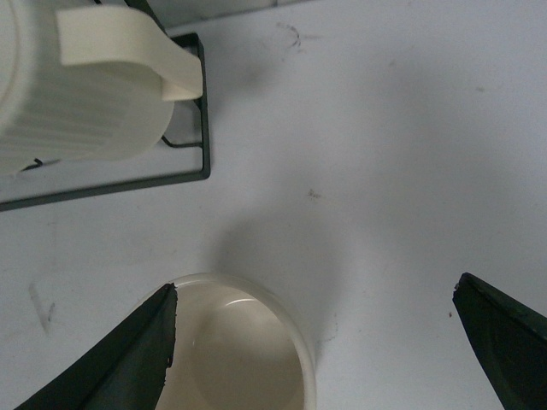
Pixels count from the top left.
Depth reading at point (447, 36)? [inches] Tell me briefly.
Roughly 10.2 inches from the viewpoint.

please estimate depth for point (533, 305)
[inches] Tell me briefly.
Looks like 8.0 inches.

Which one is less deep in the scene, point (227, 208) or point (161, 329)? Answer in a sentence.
Point (161, 329) is nearer.

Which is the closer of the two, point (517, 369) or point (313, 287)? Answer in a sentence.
Point (517, 369) is the nearer one.

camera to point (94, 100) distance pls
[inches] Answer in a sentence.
It's about 5.5 inches away.

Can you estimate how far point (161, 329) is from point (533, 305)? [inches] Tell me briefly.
Around 8.7 inches.

